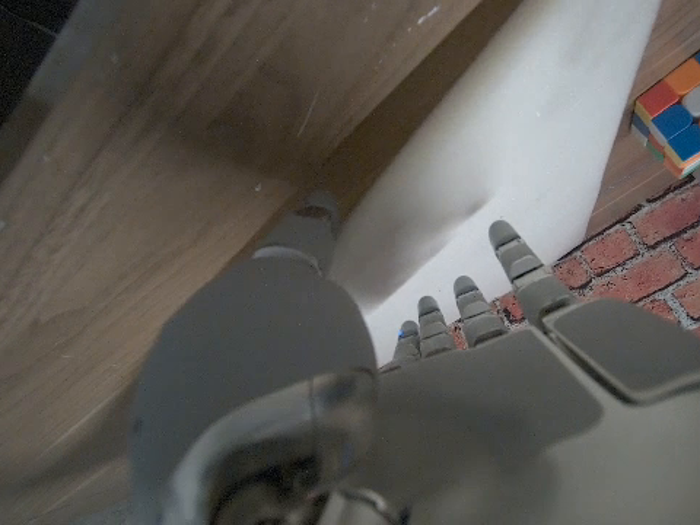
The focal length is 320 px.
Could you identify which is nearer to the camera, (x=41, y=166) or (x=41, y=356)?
(x=41, y=166)

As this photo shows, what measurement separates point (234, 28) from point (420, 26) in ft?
0.202

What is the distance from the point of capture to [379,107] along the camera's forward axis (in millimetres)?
134

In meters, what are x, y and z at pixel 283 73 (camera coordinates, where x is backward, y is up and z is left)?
(-0.111, 0.057, 0.021)

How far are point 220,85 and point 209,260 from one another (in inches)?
3.67

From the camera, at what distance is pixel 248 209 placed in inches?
6.23

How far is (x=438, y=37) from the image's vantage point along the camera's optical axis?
0.120 m

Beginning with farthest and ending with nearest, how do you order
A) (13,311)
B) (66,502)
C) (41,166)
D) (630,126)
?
(66,502) > (630,126) > (13,311) > (41,166)

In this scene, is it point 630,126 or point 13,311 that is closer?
point 13,311

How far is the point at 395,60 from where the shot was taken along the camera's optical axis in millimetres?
121

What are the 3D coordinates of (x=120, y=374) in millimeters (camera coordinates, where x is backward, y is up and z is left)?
(-249, -73, 160)

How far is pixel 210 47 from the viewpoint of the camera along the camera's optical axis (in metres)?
0.098

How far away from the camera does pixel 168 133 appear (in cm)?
11.5

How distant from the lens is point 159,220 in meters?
0.144

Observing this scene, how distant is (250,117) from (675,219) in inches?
30.37

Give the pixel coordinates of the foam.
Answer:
(512, 174)

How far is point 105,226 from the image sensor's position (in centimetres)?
13.7

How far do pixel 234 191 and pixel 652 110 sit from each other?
282 millimetres
